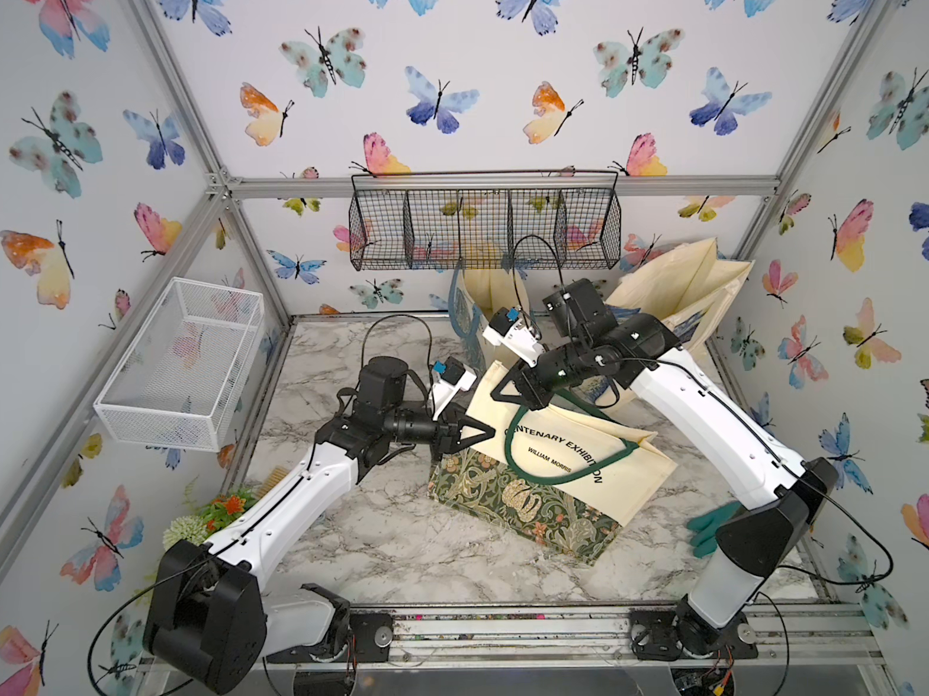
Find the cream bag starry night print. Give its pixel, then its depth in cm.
(691, 279), 107.2 cm
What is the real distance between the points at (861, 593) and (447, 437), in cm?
78.9
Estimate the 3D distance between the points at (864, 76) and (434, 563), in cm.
115.0
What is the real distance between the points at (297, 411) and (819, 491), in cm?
98.4
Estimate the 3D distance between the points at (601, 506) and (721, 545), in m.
0.251
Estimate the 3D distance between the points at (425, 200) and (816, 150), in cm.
78.4
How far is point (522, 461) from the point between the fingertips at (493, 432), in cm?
7.9
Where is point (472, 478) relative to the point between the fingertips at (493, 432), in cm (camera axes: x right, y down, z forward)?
-3.4, 7.5, 0.6
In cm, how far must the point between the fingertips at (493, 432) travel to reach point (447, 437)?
9.5
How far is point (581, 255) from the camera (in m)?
1.120
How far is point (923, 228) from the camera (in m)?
0.662
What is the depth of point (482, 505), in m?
0.730
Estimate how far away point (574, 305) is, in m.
0.565
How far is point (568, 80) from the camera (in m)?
0.832
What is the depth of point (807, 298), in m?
0.961
